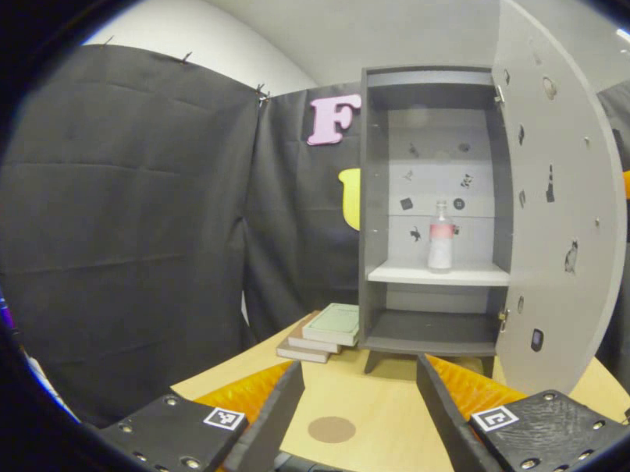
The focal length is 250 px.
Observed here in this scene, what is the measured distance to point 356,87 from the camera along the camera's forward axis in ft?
3.603

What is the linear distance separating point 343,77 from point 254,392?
2.907 m

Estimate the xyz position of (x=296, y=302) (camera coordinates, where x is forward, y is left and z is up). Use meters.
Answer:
(1.191, 0.100, -0.369)

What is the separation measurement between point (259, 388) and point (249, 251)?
1.179 meters

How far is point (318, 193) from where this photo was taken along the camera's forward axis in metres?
1.127

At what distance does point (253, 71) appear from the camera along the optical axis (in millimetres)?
1484

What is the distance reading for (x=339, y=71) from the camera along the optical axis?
2133 mm

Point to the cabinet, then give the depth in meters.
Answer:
(373, 211), 0.628 meters

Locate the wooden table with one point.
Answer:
[384, 430]

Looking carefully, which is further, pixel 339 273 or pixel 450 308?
pixel 339 273

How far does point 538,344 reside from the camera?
23.2 cm

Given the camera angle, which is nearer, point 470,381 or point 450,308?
point 470,381

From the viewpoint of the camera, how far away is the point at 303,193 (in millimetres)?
1157

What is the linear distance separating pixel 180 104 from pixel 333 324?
4.190 ft

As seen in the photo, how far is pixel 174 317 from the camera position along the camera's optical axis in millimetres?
898

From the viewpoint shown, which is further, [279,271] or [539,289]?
[279,271]

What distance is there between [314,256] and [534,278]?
35.87 inches

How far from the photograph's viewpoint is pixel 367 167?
565mm

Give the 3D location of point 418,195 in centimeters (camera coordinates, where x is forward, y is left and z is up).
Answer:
(77.4, -34.5, 15.8)
